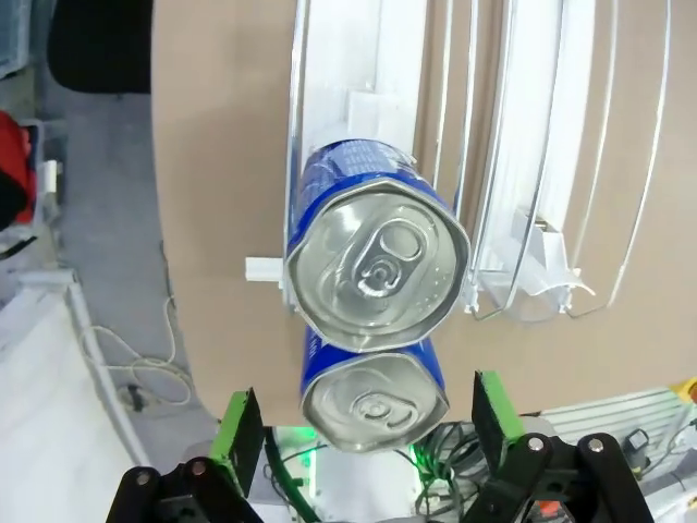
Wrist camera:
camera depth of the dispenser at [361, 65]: 20.0 cm
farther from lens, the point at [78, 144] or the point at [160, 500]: the point at [78, 144]
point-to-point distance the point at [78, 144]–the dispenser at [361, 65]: 126.6 cm
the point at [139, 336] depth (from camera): 135.5 cm
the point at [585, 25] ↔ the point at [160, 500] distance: 32.1 cm
